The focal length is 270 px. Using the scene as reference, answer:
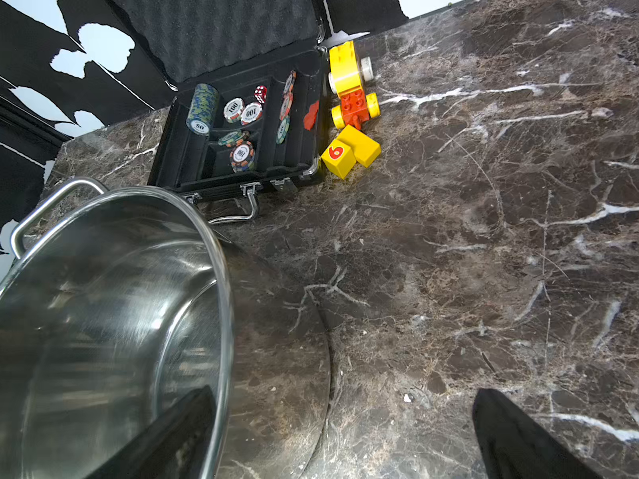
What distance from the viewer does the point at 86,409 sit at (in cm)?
28.2

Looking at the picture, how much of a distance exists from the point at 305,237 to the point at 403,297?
0.138 metres

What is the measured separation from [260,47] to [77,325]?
409 millimetres

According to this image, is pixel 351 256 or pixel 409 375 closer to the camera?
pixel 409 375

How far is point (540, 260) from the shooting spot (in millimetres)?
234

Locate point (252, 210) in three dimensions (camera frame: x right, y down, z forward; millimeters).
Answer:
(-88, -36, 371)

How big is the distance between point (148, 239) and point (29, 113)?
0.658m

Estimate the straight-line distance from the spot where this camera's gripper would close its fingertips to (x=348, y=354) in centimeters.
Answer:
19.2

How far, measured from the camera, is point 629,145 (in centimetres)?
23.6

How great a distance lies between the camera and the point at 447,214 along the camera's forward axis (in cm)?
28.1

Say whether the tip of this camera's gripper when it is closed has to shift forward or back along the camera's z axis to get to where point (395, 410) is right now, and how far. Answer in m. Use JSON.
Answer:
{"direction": "forward", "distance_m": 0.148}

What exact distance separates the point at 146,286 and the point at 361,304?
238 millimetres

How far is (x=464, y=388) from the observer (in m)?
0.226

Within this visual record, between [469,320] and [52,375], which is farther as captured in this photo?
[52,375]

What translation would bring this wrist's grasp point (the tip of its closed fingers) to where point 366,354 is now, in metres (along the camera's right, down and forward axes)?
(0.041, 0.057, 0.174)

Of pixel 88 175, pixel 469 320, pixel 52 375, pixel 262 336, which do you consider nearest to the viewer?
pixel 262 336

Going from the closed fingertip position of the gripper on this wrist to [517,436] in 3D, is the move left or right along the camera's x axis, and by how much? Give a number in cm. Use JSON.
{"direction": "right", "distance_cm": 4.4}

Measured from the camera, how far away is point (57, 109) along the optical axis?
2.086ft

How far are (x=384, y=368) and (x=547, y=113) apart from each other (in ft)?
1.008

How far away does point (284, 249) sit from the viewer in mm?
349

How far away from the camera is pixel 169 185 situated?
0.441 m

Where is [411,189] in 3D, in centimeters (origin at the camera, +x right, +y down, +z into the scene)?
(10.8, -5.4, 30.7)

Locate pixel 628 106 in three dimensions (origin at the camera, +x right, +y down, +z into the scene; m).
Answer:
(0.309, -0.124, 0.247)

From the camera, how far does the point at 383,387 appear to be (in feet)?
0.826

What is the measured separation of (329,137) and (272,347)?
0.924 feet

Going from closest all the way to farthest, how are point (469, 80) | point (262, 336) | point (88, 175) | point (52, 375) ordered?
point (262, 336) → point (52, 375) → point (469, 80) → point (88, 175)
